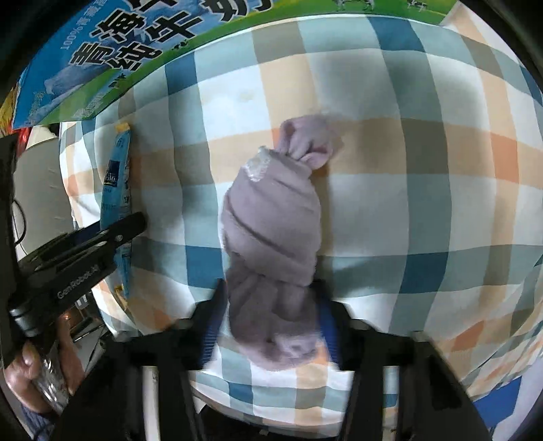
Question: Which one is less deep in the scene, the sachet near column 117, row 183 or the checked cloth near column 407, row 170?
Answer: The checked cloth

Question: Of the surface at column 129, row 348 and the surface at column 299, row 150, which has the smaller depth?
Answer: The surface at column 129, row 348

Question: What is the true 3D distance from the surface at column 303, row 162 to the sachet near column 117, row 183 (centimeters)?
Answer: 16.7 cm

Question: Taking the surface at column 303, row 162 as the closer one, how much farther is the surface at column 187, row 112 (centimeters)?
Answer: 2.8 cm

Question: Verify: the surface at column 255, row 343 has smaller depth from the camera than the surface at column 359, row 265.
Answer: Yep

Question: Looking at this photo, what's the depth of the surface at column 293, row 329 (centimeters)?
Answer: 10.7 cm

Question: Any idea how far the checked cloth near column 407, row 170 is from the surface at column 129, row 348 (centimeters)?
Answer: 16.8 cm

